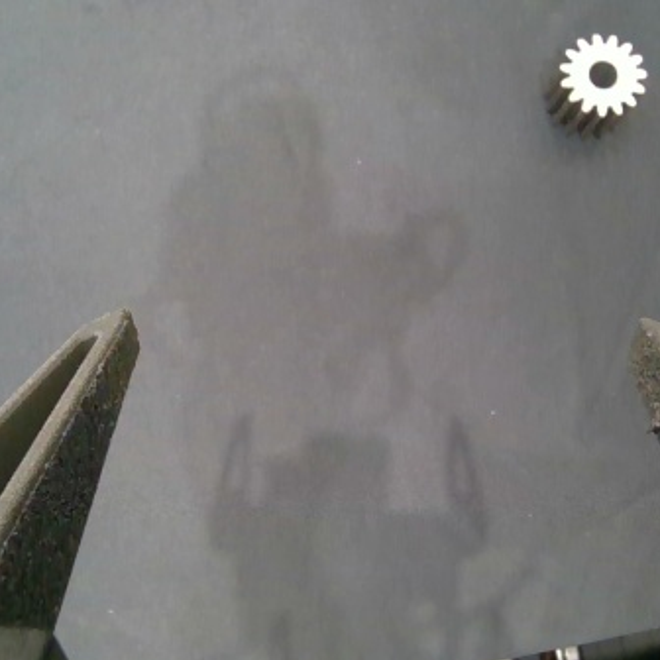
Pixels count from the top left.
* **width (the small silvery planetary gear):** 4.2 centimeters
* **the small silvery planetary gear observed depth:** 32.3 centimeters
